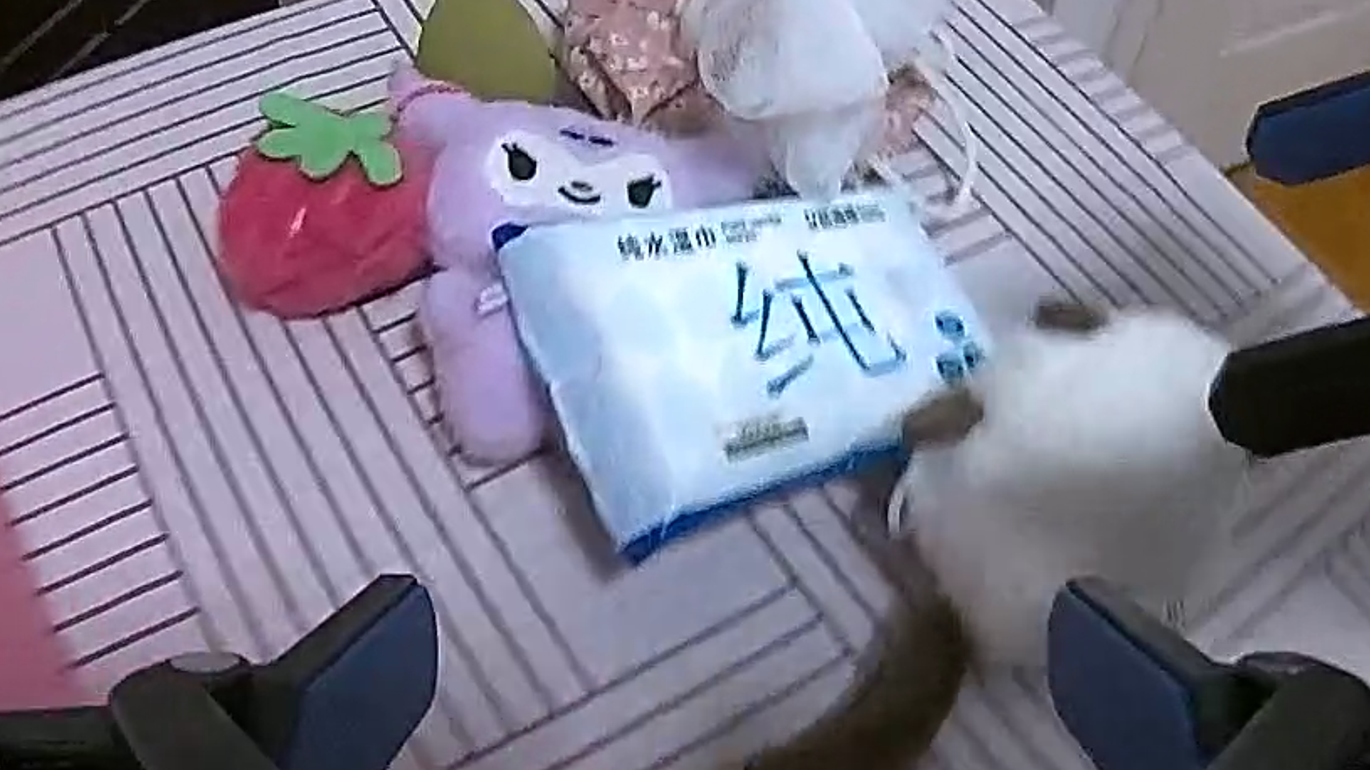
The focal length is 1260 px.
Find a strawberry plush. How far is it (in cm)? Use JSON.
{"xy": [328, 195], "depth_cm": 29.8}
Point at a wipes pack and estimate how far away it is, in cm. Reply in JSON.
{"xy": [720, 355], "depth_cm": 28.2}
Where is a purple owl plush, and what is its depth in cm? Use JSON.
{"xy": [515, 165], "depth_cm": 31.1}
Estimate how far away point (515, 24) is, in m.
0.348
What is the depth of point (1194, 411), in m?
0.247
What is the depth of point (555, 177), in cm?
31.1
